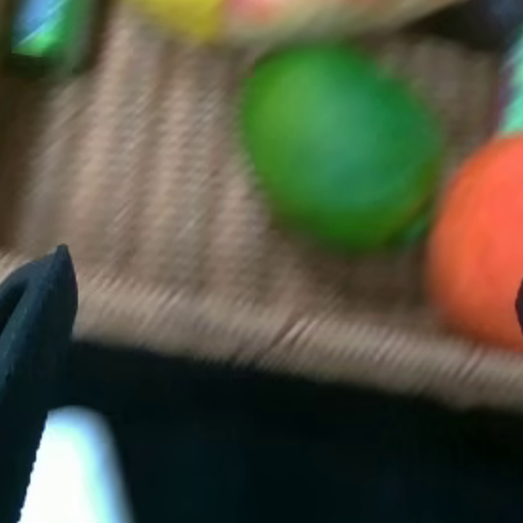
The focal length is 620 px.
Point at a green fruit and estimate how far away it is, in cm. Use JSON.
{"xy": [341, 135], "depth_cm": 19.4}
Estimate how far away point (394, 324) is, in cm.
24.8
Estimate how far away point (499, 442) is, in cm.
25.0
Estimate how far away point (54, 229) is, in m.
0.240
